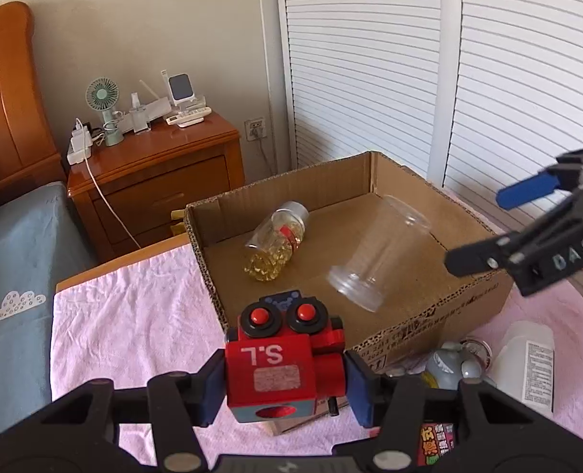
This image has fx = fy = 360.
Estimate depth: the red toy train near (284,359). [centimetres] Digits only.
13.0

please estimate depth for the white bottle near (528,366)
[centimetres] Digits only.
19.9

What's the z-distance of the cardboard box near (435,330) from the camera in centimetres? Digits only.
24.6

Is the gap between the camera and the pink cloth near (138,316) smaller than 78 cm? Yes or no?
yes

What's the distance from my viewpoint to the red packet near (437,437) in centimetres? Digits only.
21.6

What is the distance between the camera and the point at (130,442) in centimetres? Digits only.
23.5

